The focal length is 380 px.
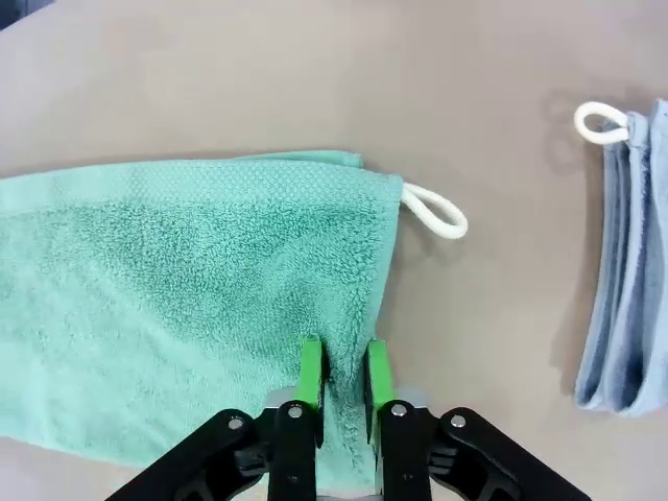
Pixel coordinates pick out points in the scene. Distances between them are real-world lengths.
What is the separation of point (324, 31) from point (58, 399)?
0.779 ft

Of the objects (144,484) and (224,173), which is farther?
(224,173)

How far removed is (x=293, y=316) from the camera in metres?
0.15

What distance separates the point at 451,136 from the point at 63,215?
0.605 feet

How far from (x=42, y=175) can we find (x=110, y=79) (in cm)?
6.0

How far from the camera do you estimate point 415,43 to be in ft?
0.50

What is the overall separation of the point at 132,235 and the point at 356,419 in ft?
0.40

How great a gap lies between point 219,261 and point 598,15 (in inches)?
9.35

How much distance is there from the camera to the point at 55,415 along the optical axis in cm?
16.4

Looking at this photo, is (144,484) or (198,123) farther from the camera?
(198,123)

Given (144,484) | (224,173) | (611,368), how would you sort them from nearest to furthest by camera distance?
(144,484)
(224,173)
(611,368)

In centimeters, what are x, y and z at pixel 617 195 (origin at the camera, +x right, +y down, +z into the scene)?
(14.7, -3.2, 15.8)

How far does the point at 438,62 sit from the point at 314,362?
13.9cm

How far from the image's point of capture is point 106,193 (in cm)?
14.3

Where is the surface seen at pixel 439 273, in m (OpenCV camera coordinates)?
(0.049, 0.008, 0.174)

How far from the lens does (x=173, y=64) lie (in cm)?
15.5

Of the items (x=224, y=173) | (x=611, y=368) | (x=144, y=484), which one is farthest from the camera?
(x=611, y=368)

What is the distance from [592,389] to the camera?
176 millimetres

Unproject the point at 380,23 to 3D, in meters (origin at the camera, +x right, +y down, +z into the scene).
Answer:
(0.021, -0.107, 0.150)

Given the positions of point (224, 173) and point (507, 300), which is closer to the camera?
point (224, 173)

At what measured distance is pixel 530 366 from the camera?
18.4 cm

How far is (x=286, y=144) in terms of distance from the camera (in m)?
0.16

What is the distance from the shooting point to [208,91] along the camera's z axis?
15.8 centimetres
